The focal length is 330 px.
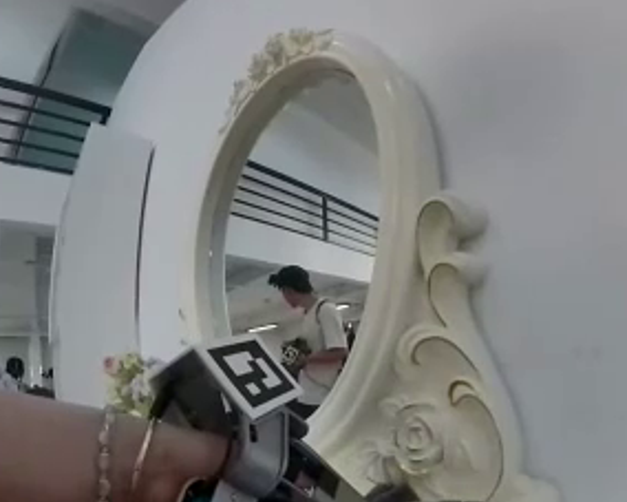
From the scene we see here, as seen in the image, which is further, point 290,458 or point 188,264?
point 188,264

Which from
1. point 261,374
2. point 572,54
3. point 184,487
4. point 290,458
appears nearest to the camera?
point 184,487

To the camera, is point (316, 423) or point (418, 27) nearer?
point (316, 423)

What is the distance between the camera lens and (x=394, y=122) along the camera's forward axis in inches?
14.95

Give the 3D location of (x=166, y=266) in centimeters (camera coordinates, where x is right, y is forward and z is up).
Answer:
(-40.7, 99.0, -3.1)

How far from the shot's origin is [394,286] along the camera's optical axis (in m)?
0.328

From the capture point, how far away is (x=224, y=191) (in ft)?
2.465

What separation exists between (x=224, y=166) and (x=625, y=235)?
71.0 centimetres

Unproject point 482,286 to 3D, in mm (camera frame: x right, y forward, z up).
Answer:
(163, 301, -30)

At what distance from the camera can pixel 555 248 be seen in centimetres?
25.0

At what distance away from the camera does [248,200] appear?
72.6cm

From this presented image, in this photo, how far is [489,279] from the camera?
29.7cm

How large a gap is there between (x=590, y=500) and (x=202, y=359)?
342 millimetres

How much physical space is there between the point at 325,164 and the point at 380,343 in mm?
322

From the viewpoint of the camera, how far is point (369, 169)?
453mm

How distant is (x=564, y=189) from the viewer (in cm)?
25.5

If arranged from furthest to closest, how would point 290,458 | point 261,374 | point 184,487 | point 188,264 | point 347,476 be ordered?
point 188,264
point 347,476
point 261,374
point 290,458
point 184,487

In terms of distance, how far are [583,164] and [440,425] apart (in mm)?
284

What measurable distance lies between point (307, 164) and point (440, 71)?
0.264m

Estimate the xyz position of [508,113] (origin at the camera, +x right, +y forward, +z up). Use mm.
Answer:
(190, 315, 158)

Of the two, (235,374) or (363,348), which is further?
(363,348)

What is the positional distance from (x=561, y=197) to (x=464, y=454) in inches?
10.29

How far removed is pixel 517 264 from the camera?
0.906ft
